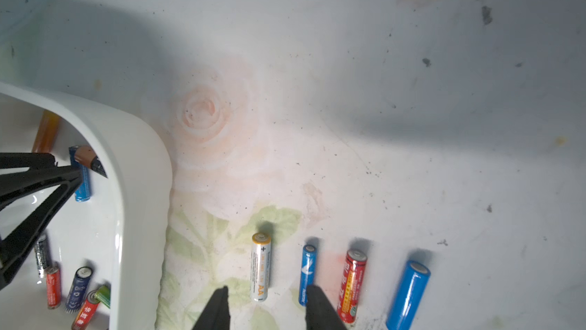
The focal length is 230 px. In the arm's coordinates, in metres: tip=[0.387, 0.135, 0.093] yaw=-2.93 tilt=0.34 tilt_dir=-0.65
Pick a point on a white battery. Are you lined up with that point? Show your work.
White battery: at (262, 241)
Spot straight below the gripper: (286, 211)
Gap right in the picture ~ -0.017 m
Gap up in the picture ~ -0.020 m
Picture right, in the arm's axes = (cos(yaw), sin(yaw)) = (cos(-2.93), sin(-2.93)) = (-0.978, -0.210)
Picture up, in the arm's axes = (-sin(yaw), cos(yaw)) = (0.210, -0.978)
Move = gap right * picture right + gap up * picture up = -0.017 * (-0.978, -0.210) + (-0.020) * (0.210, -0.978) = (0.012, 0.023) m
Target = tip + move = (0.387, 0.135) + (0.012, 0.023) = (0.399, 0.158) m
Distance to move = sqrt(0.012**2 + 0.023**2) = 0.026 m
Lined up (within 0.02 m)? 0.026 >= 0.02, so no
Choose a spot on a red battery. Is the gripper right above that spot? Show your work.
Red battery: at (357, 259)
Spot straight below the gripper: (286, 211)
Gap right in the picture ~ 0.049 m
Gap up in the picture ~ -0.025 m
Picture right, in the arm's axes = (cos(yaw), sin(yaw)) = (cos(-2.93), sin(-2.93)) = (-0.978, -0.210)
Picture up, in the arm's axes = (-sin(yaw), cos(yaw)) = (0.210, -0.978)
Move = gap right * picture right + gap up * picture up = 0.049 * (-0.978, -0.210) + (-0.025) * (0.210, -0.978) = (-0.053, 0.014) m
Target = tip + move = (0.387, 0.135) + (-0.053, 0.014) = (0.334, 0.149) m
Distance to move = sqrt((-0.053)**2 + 0.014**2) = 0.055 m
Lined up (within 0.02 m)? 0.055 >= 0.02, so no
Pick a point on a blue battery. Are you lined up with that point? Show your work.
Blue battery: at (417, 273)
Spot straight below the gripper: (286, 211)
Gap right in the picture ~ 0.086 m
Gap up in the picture ~ -0.028 m
Picture right, in the arm's axes = (cos(yaw), sin(yaw)) = (cos(-2.93), sin(-2.93)) = (-0.978, -0.210)
Picture up, in the arm's axes = (-sin(yaw), cos(yaw)) = (0.210, -0.978)
Move = gap right * picture right + gap up * picture up = 0.086 * (-0.978, -0.210) + (-0.028) * (0.210, -0.978) = (-0.090, 0.009) m
Target = tip + move = (0.387, 0.135) + (-0.090, 0.009) = (0.297, 0.144) m
Distance to move = sqrt((-0.090)**2 + 0.009**2) = 0.090 m
Lined up (within 0.02 m)? 0.090 >= 0.02, so no
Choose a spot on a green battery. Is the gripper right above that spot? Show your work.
Green battery: at (103, 291)
Spot straight below the gripper: (286, 211)
Gap right in the picture ~ -0.171 m
Gap up in the picture ~ -0.090 m
Picture right, in the arm's axes = (cos(yaw), sin(yaw)) = (cos(-2.93), sin(-2.93)) = (-0.978, -0.210)
Picture up, in the arm's axes = (-sin(yaw), cos(yaw)) = (0.210, -0.978)
Move = gap right * picture right + gap up * picture up = -0.171 * (-0.978, -0.210) + (-0.090) * (0.210, -0.978) = (0.148, 0.124) m
Target = tip + move = (0.387, 0.135) + (0.148, 0.124) = (0.535, 0.259) m
Distance to move = sqrt(0.148**2 + 0.124**2) = 0.193 m
Lined up (within 0.02 m)? 0.193 >= 0.02, so no
